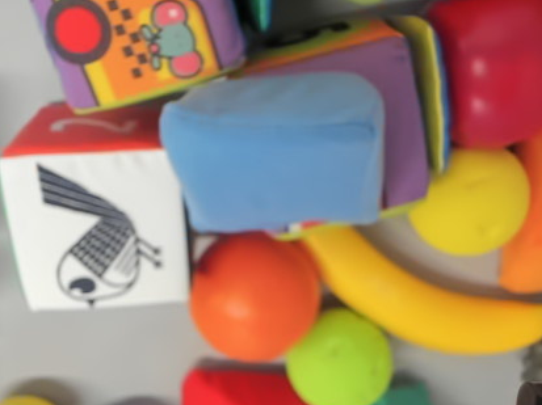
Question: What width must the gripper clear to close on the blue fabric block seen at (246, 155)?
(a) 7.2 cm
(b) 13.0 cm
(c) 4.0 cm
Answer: a

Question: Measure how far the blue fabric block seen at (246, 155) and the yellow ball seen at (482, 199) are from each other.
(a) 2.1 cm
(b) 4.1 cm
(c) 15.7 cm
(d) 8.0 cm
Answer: c

